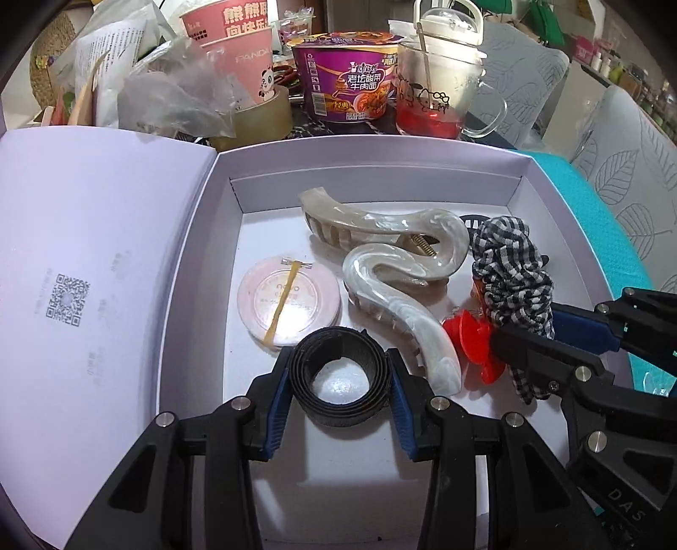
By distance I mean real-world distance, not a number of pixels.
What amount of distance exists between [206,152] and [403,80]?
193 millimetres

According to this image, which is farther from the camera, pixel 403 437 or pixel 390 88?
pixel 390 88

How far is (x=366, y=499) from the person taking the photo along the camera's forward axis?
0.095 metres

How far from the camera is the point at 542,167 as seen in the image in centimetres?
20.5

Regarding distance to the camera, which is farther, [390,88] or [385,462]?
[390,88]

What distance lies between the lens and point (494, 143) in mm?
254

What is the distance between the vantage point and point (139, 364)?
0.068 metres

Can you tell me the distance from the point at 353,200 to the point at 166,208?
4.68 inches

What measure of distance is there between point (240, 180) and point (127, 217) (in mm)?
80

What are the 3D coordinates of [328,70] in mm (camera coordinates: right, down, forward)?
(-9, -221, 198)

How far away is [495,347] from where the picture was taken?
0.321 ft

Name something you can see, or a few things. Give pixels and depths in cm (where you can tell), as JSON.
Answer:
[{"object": "black-and-white checked scrunchie", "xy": [512, 271], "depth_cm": 8.6}, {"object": "tape roll", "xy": [262, 119], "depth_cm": 21.7}, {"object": "box stand pink paper cups", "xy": [237, 55]}, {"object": "box lid", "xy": [85, 262]}, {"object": "pink round case", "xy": [289, 303], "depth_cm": 13.0}, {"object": "red clip", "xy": [474, 343], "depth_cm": 10.1}]

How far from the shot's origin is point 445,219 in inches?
4.32

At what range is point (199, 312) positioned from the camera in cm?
10.9

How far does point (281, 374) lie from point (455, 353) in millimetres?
70

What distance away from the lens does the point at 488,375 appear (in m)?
0.104

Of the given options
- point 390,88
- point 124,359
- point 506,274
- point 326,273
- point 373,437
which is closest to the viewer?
point 124,359

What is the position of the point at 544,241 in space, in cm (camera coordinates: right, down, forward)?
(14.7, -3.2, 13.9)
